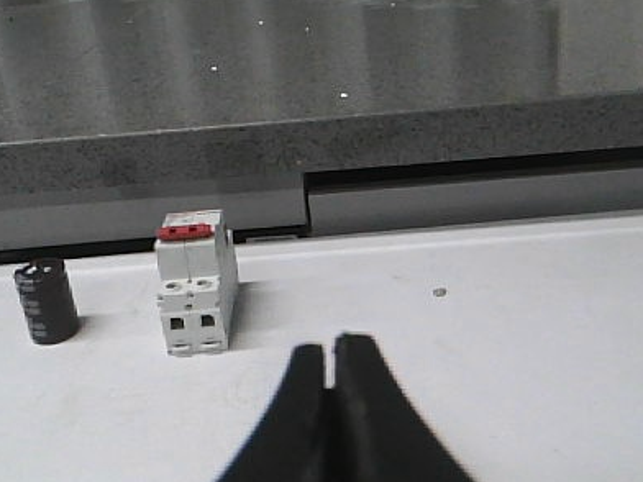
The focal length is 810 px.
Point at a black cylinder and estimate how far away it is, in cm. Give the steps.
Pixel: (45, 294)
Endpoints: (36, 260), (58, 342)
Size in pixels = sqrt((58 - 36)**2 + (342 - 260)**2) = 85 px
True size ~ 5.2 cm
Depth = focal length * true size / size in pixels = 810 * 5.2 / 85 = 49.6 cm
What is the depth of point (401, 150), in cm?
56.0
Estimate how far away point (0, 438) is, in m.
0.421
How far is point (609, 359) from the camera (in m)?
0.436
